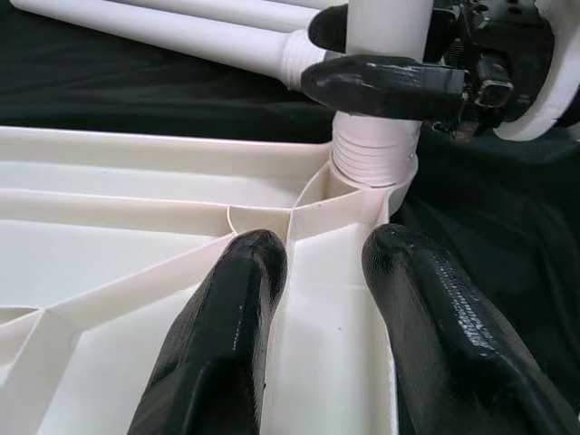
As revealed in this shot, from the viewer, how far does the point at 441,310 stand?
63mm

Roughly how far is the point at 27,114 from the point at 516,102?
33.3 cm

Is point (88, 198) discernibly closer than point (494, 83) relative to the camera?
No

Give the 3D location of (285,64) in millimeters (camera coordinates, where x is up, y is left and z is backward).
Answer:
(106, 7, -263)

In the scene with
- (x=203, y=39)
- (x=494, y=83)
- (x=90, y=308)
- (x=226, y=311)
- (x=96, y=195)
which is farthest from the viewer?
(x=203, y=39)

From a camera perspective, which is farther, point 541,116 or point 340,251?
point 340,251

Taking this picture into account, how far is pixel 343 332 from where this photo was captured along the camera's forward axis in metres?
0.16

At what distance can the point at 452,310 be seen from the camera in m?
0.06

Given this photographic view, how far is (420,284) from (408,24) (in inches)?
4.57

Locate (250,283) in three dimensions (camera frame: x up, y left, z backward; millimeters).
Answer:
(-13, 9, -70)

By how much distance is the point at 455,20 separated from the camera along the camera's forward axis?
0.16 metres

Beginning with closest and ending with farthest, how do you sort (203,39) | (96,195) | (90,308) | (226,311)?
(226,311) → (90,308) → (96,195) → (203,39)

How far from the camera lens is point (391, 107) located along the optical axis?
0.487 ft

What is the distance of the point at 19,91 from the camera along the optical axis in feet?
1.01

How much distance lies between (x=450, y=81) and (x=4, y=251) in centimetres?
23.8

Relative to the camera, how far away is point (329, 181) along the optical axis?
0.21m

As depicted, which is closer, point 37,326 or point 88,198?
point 37,326

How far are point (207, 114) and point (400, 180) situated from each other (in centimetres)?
15.5

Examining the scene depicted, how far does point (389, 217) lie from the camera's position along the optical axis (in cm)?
19.6

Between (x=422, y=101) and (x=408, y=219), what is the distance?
86mm

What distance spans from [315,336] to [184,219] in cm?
9.3

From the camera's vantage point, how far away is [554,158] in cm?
23.1

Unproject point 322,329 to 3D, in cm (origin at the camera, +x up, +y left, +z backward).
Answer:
(-5.1, -1.2, -16.5)
